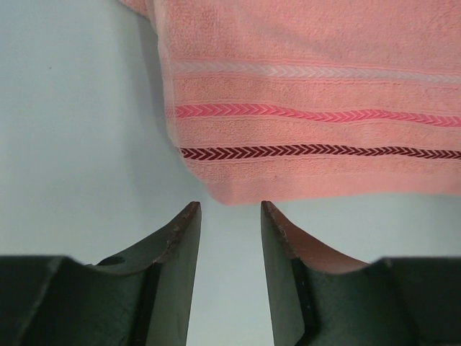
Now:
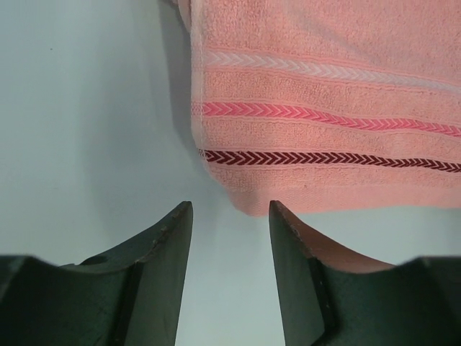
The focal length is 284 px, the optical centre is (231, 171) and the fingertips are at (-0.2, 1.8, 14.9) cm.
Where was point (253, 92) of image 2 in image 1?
[220, 94]
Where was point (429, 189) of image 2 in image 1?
[409, 176]
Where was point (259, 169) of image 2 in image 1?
[229, 163]
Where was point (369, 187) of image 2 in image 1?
[342, 176]
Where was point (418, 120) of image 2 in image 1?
[385, 109]
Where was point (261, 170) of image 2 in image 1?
[230, 164]
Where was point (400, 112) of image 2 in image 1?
[364, 104]
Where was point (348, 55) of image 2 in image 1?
[305, 54]
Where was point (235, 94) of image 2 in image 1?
[204, 96]
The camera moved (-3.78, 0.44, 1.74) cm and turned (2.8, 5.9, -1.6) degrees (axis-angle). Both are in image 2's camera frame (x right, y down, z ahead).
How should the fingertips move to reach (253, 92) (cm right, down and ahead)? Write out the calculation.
Same point in image 1: (220, 94)
Lens distortion: small
With the camera's turn undone = (220, 94) rotated by (-2.8, -5.9, 1.6) degrees = (193, 107)
Parallax in x = 193 − 253 = -60 px
Pixels from centre = 193 − 231 = -38 px
Depth = (focal length × move right − pixels from centre × move ahead) / parallax = (284 × (-3.78) − (-38) × 1.74) / (-60) = (-1073.52 − (-66.12)) / (-60) = -1007.4 / (-60) = 16.8 cm
Right of the camera = (x − centre x) × depth / focal length = (253 − 231) × 16.8 / 284 = 1.3 cm
Down from the camera = (y − centre y) × depth / focal length = (92 − 171) × 16.8 / 284 = -4.7 cm
Offset = (right, down, depth) − fingertips = (1.3, -4.7, 16.8) − (-0.2, 1.8, 14.9) = (1.5, -6.5, 1.9) cm
Between the fingers? no
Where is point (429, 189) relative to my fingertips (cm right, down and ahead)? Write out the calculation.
Same point in image 1: (409, 176)
Lens distortion: small
With the camera's turn undone = (409, 176) rotated by (-2.8, -5.9, 1.6) degrees = (371, 194)
Parallax in x = 371 − 429 = -58 px
Pixels from centre = 371 − 231 = 140 px
Depth = (focal length × move right − pixels from centre × move ahead) / parallax = (284 × (-3.78) − 140 × 1.74) / (-58) = (-1073.52 − 243.6) / (-58) = -1317.12 / (-58) = 22.7 cm
Right of the camera ≈ 16.1 cm
Down from the camera ≈ 1.5 cm
Offset = (right, down, depth) − fingertips = (16.1, 1.5, 22.7) − (-0.2, 1.8, 14.9) = (16.3, -0.3, 7.8) cm
Between the fingers? no
